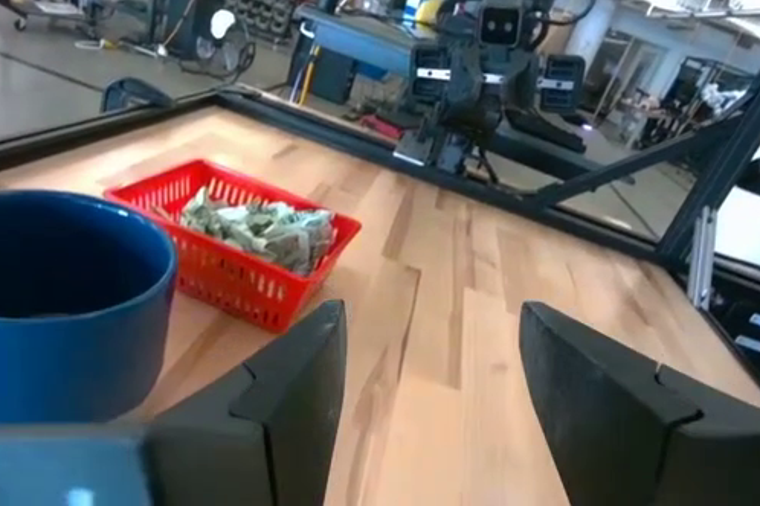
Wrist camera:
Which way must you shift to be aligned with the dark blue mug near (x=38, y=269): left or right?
Left
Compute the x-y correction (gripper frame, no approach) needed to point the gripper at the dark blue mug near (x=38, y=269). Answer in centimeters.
19.5cm to the left, then 4.8cm down
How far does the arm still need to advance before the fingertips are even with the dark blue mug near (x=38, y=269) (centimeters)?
Approx. 13.9cm
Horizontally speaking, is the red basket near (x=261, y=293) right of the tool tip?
No
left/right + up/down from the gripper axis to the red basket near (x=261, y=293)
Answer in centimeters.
10.0cm to the left, then 9.9cm down
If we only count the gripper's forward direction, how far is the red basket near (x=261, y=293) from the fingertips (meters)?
Approx. 0.212m
